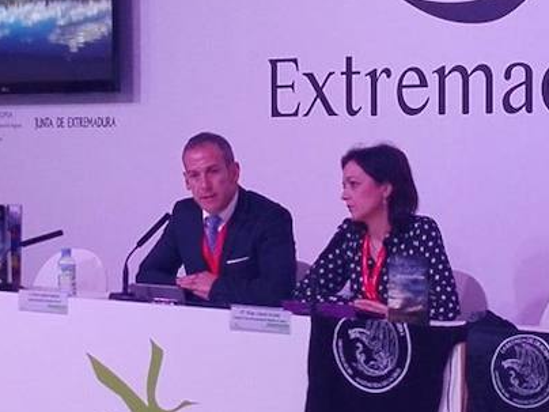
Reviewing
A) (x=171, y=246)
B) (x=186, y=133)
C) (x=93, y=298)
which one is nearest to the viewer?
(x=93, y=298)

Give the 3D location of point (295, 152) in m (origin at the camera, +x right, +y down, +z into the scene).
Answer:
(0.09, -0.22, 5.46)

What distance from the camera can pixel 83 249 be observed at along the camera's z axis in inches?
232

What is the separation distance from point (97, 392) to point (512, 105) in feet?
6.80

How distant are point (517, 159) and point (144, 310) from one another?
6.27ft

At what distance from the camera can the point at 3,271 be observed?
390 cm

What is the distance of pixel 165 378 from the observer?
11.5ft

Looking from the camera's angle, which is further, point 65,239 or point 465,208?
point 65,239

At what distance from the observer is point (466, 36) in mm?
4963

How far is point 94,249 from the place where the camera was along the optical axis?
6.07m

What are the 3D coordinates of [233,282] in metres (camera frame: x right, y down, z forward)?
(-0.13, 0.24, 4.07)

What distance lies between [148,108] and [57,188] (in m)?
0.66

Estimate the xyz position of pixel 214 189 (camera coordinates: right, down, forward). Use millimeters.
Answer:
(-201, -54, 4369)

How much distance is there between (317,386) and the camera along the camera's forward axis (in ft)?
10.4

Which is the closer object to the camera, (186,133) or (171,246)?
(171,246)

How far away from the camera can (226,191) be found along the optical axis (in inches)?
173

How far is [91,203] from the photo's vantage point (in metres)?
6.06

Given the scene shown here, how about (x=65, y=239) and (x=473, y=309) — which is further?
(x=65, y=239)

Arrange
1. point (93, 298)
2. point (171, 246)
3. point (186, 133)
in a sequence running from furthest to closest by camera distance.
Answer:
point (186, 133) > point (171, 246) > point (93, 298)

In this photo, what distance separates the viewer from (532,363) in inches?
111

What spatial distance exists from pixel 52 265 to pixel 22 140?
144cm

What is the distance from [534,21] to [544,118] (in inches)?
14.4

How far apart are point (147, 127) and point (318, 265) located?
1980 mm
